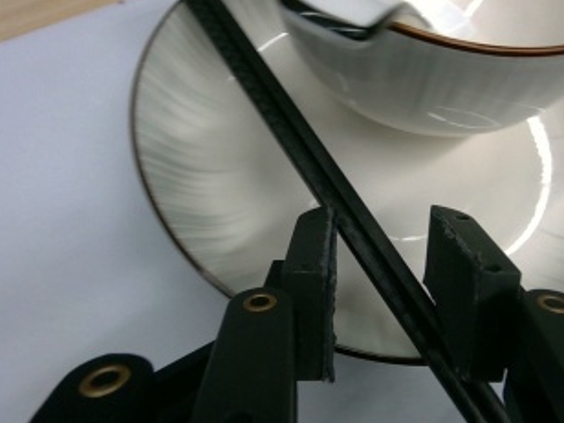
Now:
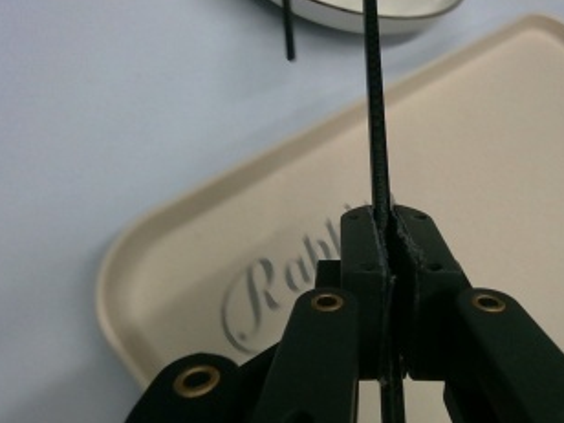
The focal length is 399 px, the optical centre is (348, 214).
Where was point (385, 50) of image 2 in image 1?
hidden
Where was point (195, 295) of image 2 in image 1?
out of view
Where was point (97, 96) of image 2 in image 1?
out of view
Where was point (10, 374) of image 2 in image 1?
out of view
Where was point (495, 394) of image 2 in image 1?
on the gripper
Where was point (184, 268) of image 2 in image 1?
out of view
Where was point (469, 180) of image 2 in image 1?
out of view
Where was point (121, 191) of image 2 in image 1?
out of view
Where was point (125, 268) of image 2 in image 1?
out of view
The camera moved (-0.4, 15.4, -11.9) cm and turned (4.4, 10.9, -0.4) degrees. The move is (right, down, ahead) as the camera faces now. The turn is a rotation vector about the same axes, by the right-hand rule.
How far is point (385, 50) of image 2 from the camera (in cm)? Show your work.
Same point in image 1: hidden, so can't triangulate
Estimated depth ≈ 26.5 cm
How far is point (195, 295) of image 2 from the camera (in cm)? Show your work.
Same point in image 1: out of view, so can't triangulate
Estimated depth ≈ 15.1 cm
